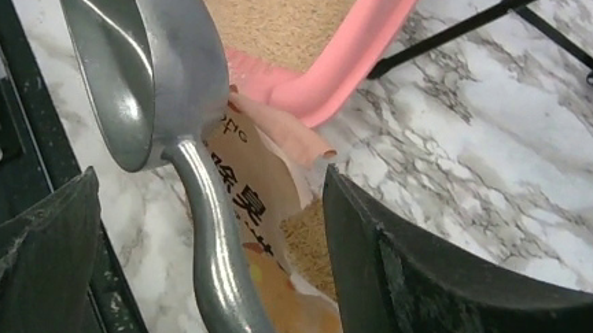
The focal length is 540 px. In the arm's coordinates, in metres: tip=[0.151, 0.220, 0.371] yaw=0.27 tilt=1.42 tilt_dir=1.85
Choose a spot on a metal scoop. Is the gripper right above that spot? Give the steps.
Metal scoop: at (148, 48)
Spot straight below the gripper: (219, 223)
Error right in the picture ≈ -0.022 m
Error up in the picture ≈ 0.053 m
Picture right, in the arm's axes = (cos(yaw), sin(yaw)) = (cos(0.27), sin(0.27)) = (0.964, 0.267)
Picture up, in the arm's axes = (-sin(yaw), cos(yaw)) = (-0.267, 0.964)
Move = error right · picture right + error up · picture up = -0.022 · (0.964, 0.267) + 0.053 · (-0.267, 0.964) = (-0.035, 0.045) m
New position = tip + move = (0.151, 0.220) + (-0.035, 0.045) = (0.116, 0.265) m
Distance to move = √((-0.035)² + 0.045²) = 0.057 m
Lined up (within 0.02 m)? 0.057 ≥ 0.02, so no
